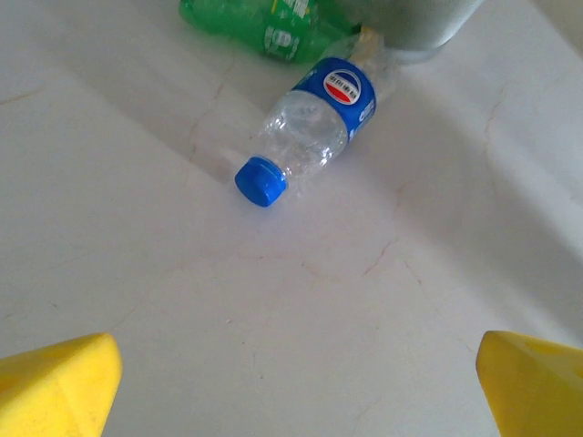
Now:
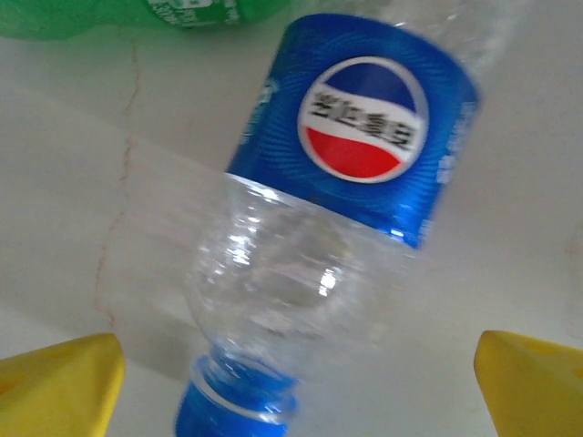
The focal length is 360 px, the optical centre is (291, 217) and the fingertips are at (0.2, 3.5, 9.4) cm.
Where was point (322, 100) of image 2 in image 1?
[332, 77]
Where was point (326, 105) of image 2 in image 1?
[333, 79]
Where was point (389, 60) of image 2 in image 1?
[354, 74]
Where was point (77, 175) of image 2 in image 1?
[192, 87]
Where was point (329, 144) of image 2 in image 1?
[332, 89]
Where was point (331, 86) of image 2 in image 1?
[336, 74]
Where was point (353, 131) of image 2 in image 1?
[340, 88]
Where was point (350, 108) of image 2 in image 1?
[339, 82]
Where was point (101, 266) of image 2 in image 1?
[194, 126]
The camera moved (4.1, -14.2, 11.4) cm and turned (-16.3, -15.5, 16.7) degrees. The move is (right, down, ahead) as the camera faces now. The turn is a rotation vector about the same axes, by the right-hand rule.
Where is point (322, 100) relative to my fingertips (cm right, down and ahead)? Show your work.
In image 1: (332, 77)
Lens distortion: small
Without the rotation = (332, 77) rotated by (16.3, 15.5, -16.7) degrees = (381, -97)
Shift in y = -97 − 100 = -197 px
Pixels from centre = -97 − 217 = -314 px
Depth = (focal length × move down − pixels from centre × move ahead) / shift = (360 × (-14.2) − (-314) × 11.4) / (-197) = (-5112 − (-3579.6)) / (-197) = -1532.4 / (-197) = 7.8 cm
Right of the camera = (x − centre x) × depth / focal length = (322 − 291) × 7.8 / 360 = 0.7 cm
Down from the camera = (y − centre y) × depth / focal length = (100 − 217) × 7.8 / 360 = -2.5 cm
Offset = (right, down, depth) − fingertips = (0.7, -2.5, 7.8) − (0.2, 3.5, 9.4) = (0.5, -6.0, -1.6) cm
Between the fingers? no
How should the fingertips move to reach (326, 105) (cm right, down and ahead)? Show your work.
In image 1: (333, 79)
Lens distortion: small
Without the rotation = (333, 79) rotated by (16.3, 15.5, -16.7) degrees = (383, -95)
Shift in y = -95 − 105 = -200 px
Pixels from centre = -95 − 217 = -312 px
Depth = (focal length × move down − pixels from centre × move ahead) / shift = (360 × (-14.2) − (-312) × 11.4) / (-200) = (-5112 − (-3556.8)) / (-200) = -1555.2 / (-200) = 7.8 cm
Right of the camera = (x − centre x) × depth / focal length = (326 − 291) × 7.8 / 360 = 0.8 cm
Down from the camera = (y − centre y) × depth / focal length = (105 − 217) × 7.8 / 360 = -2.4 cm
Offset = (right, down, depth) − fingertips = (0.8, -2.4, 7.8) − (0.2, 3.5, 9.4) = (0.6, -5.9, -1.6) cm
Between the fingers? no
